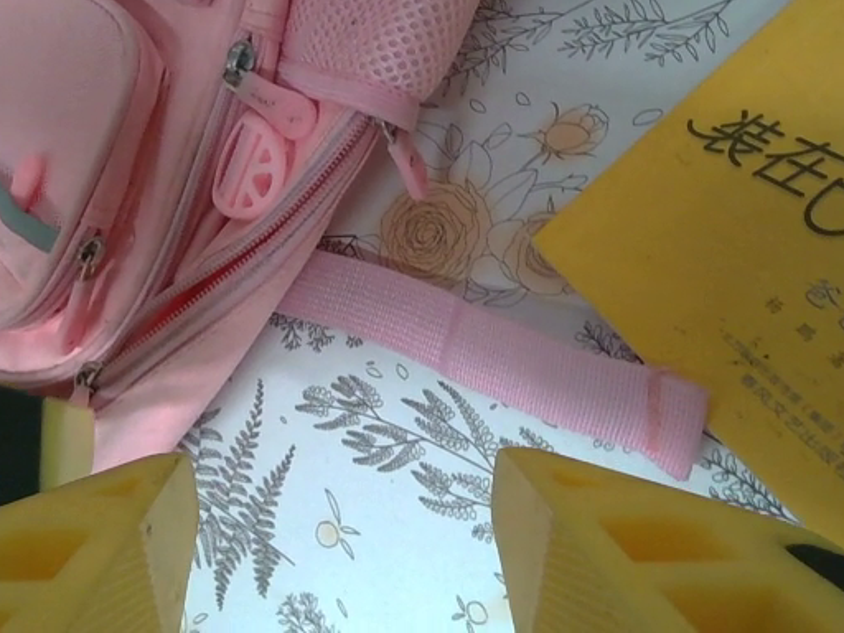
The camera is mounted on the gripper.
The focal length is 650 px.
| fingertip-to-bag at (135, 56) distance | 18.6 centimeters |
| gripper translation to the yellow book at (714, 241) | right 9.4 centimeters, up 0.3 centimeters, forward 7.4 centimeters |
| lateral correction for the pink strap at (625, 403) | right |
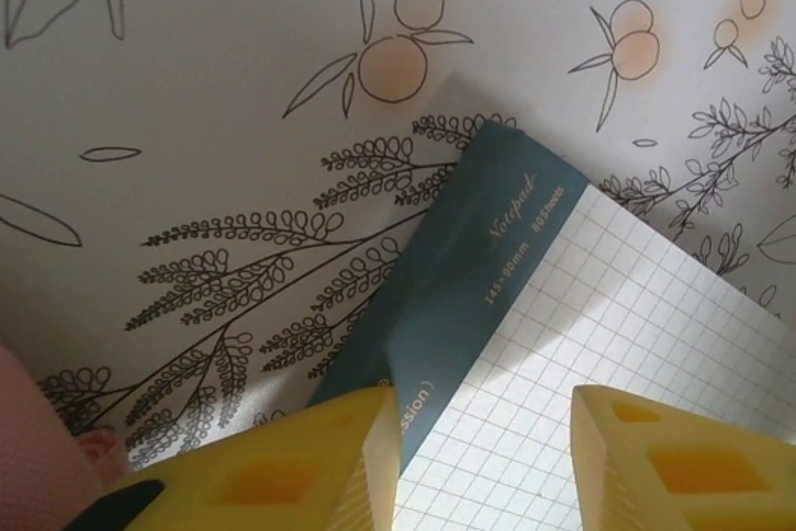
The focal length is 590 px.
| fingertip-to-grid-paper notebook distance | 2.1 centimeters |
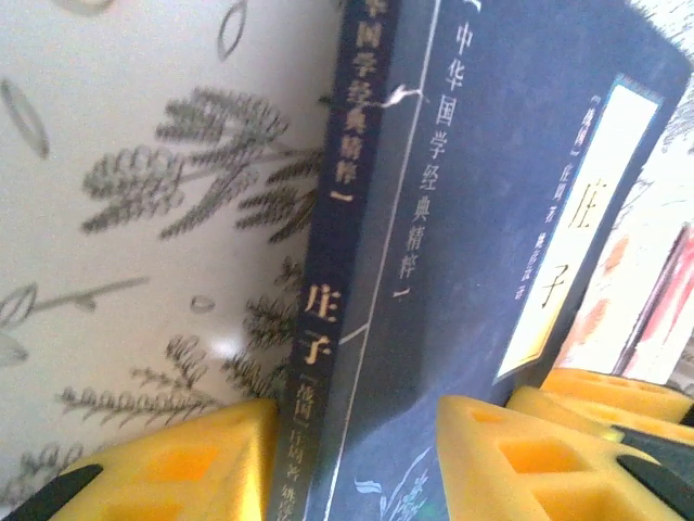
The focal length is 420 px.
| fingertip-to-dark blue book distance | 6.6 centimeters |
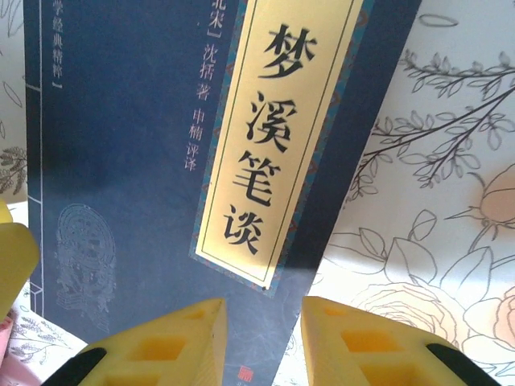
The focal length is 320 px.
| fingertip-to-blue book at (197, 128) distance | 6.1 centimeters |
